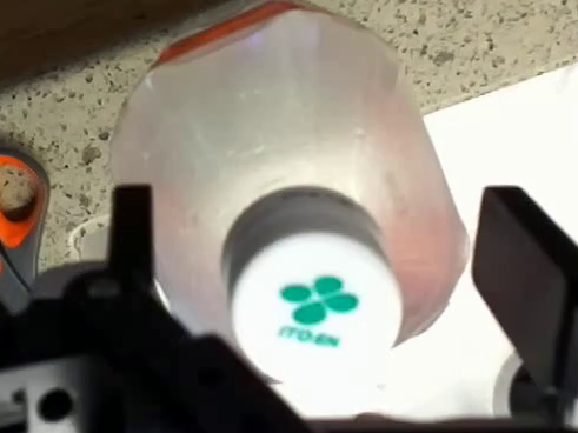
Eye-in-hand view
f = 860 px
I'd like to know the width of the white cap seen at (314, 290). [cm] 2.7 centimetres
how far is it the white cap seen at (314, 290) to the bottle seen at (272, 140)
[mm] 45 millimetres
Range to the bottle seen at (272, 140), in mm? 180 millimetres
